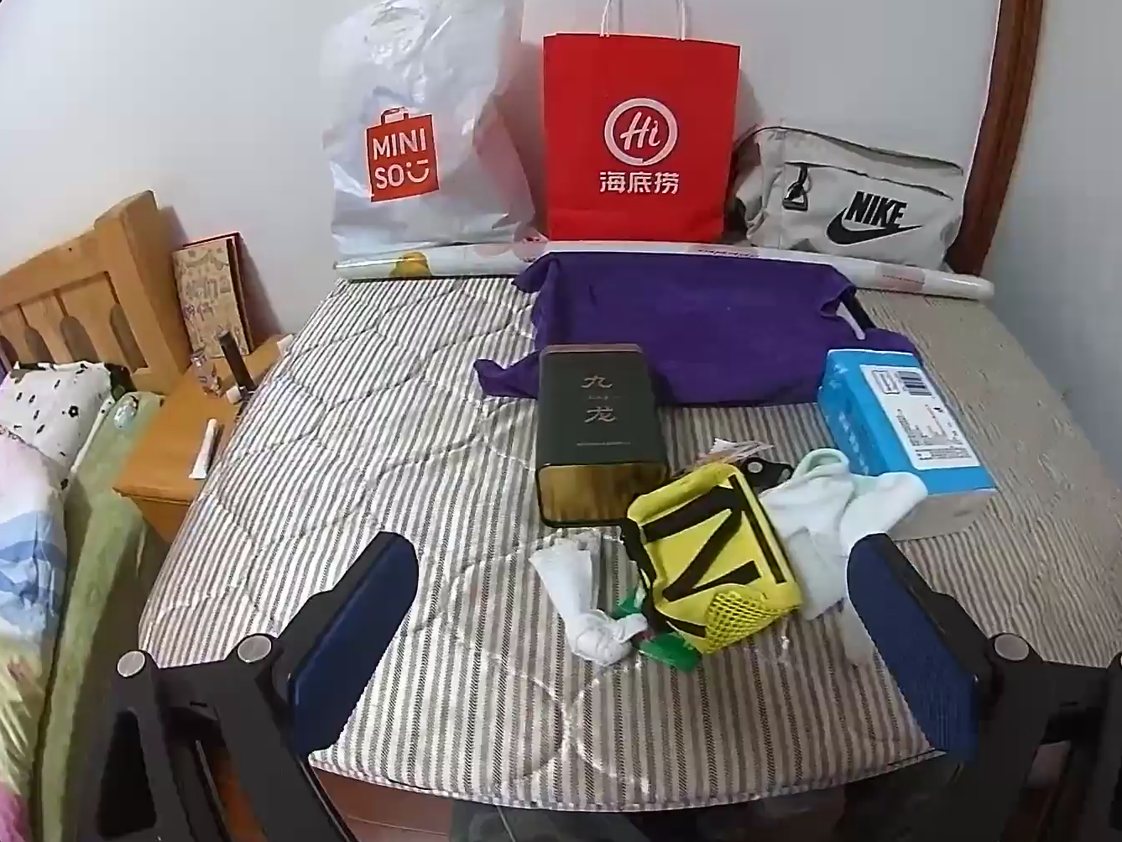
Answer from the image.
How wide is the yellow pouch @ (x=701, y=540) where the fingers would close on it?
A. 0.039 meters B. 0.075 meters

B. 0.075 meters

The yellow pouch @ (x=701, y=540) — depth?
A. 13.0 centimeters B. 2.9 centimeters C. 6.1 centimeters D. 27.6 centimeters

D. 27.6 centimeters

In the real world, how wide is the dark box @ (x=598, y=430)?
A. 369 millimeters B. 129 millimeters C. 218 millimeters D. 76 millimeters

D. 76 millimeters

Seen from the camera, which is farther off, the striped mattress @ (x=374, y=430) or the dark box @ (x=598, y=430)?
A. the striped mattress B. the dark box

A. the striped mattress

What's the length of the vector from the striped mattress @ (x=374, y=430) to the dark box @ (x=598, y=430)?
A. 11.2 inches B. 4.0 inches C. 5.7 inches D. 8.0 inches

D. 8.0 inches

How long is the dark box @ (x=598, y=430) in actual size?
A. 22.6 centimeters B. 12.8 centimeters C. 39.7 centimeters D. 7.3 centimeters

B. 12.8 centimeters

